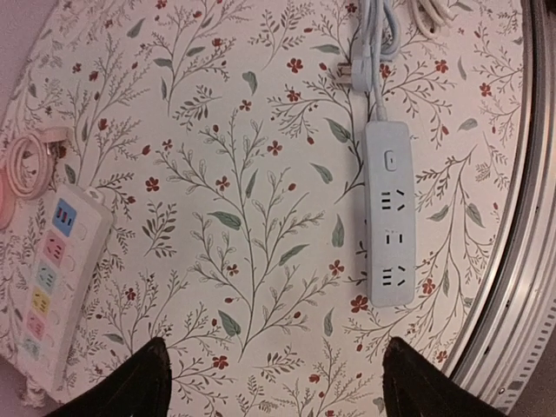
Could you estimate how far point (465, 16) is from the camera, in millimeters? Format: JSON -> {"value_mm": 273}
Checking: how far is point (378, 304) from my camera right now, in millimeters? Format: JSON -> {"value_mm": 254}
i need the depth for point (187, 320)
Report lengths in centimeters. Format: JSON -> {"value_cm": 29.5}
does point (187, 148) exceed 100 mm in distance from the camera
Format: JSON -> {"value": true}
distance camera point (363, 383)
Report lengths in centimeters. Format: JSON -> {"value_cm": 27.9}
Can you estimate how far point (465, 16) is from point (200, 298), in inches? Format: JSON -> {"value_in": 18.4}
